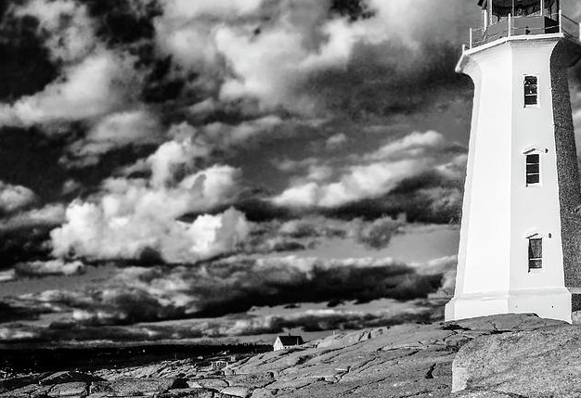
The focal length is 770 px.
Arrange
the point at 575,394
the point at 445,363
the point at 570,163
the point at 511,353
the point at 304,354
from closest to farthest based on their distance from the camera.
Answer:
the point at 575,394 → the point at 511,353 → the point at 445,363 → the point at 304,354 → the point at 570,163

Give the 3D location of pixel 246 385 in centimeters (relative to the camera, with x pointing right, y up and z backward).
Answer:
(-121, -515, -2104)

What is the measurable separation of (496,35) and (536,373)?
21.3 meters

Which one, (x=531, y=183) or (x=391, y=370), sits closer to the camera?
(x=391, y=370)

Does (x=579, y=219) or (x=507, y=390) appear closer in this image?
(x=507, y=390)

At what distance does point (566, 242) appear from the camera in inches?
1106

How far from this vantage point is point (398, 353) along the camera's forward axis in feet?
69.1

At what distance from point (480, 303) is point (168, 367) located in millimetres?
14201

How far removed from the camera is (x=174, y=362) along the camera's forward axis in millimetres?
36708

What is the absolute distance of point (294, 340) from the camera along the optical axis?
144ft

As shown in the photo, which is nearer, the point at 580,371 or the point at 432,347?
the point at 580,371

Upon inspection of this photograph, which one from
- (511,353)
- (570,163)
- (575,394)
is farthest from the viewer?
(570,163)

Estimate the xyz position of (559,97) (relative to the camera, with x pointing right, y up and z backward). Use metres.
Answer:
(10.42, 3.92, -29.46)

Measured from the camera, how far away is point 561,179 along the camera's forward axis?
93.8 feet

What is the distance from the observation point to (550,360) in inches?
476

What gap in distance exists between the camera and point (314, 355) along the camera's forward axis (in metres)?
24.4

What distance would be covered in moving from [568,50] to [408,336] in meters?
13.8

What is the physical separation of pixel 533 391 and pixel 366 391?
5.61 meters

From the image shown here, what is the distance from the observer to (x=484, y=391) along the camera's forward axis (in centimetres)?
1120

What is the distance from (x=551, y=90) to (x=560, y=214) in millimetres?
4877

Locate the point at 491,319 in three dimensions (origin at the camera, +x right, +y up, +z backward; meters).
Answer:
(6.69, -4.02, -25.22)

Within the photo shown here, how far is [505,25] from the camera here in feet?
99.9

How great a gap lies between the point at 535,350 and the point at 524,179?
15.9 meters
